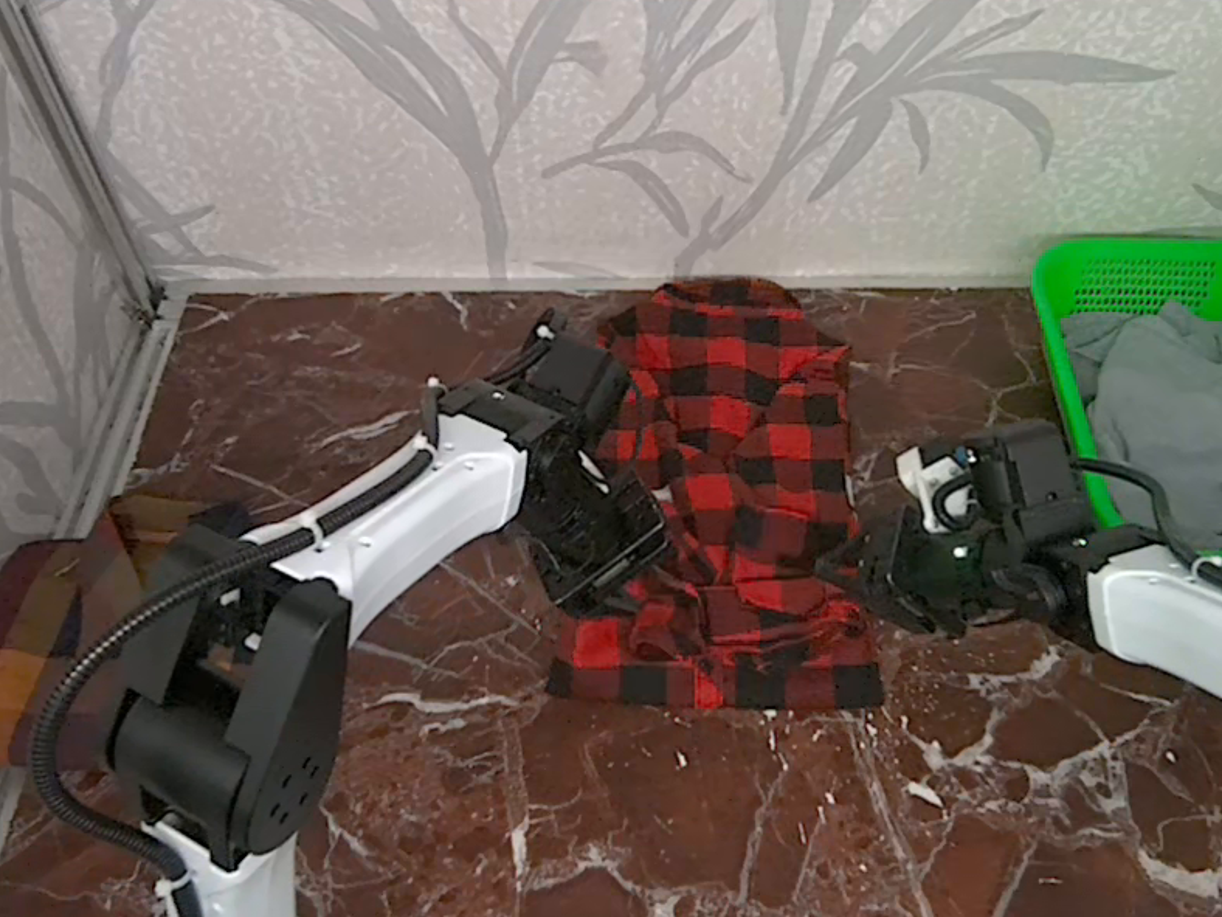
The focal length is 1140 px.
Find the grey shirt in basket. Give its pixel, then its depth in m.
(1202, 425), 1.064 m
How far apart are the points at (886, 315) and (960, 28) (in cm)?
31.6
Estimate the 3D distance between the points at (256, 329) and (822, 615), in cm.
67.7
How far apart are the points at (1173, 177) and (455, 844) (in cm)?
95.4
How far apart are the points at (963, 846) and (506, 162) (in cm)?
75.9
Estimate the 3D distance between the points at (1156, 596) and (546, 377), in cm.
39.7
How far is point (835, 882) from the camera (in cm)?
85.5
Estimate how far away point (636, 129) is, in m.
1.139
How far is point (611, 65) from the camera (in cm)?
108.9
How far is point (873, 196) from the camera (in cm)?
121.1
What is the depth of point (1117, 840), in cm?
87.2
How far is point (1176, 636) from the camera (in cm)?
62.0
